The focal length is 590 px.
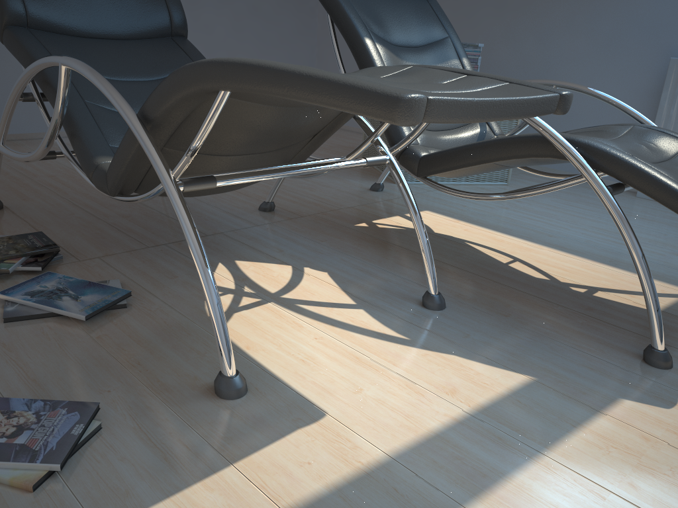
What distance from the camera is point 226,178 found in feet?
4.71

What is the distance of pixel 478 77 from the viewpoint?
4.54 ft

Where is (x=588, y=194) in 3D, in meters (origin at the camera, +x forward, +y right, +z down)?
(3.50, 1.49, -0.35)

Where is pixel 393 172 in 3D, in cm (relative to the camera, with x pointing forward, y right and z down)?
(184, 17, -26)

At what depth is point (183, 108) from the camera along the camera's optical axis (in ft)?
4.47

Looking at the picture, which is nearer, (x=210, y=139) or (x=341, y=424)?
(x=341, y=424)

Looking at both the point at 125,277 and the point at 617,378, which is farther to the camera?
the point at 125,277

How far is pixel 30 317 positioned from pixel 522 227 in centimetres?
207

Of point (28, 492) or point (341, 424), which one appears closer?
point (28, 492)

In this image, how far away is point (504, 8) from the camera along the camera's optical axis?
4023 millimetres

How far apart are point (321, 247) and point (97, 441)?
1.28 metres

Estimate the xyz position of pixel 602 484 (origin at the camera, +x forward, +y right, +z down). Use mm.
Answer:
(1124, 504, 442)

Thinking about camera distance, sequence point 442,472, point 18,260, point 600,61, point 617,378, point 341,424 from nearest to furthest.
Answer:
1. point 442,472
2. point 341,424
3. point 617,378
4. point 18,260
5. point 600,61

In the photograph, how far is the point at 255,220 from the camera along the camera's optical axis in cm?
256

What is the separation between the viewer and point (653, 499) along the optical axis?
110 centimetres

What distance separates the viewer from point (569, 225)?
2.84 meters

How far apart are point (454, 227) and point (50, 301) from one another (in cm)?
171

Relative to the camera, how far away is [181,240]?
2.25 m

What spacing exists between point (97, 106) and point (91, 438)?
1.20 m

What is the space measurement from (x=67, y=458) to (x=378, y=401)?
0.64 meters

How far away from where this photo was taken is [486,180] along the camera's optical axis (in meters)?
3.57

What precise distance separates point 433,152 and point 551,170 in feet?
7.39

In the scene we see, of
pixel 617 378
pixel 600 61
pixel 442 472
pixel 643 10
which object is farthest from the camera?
pixel 600 61
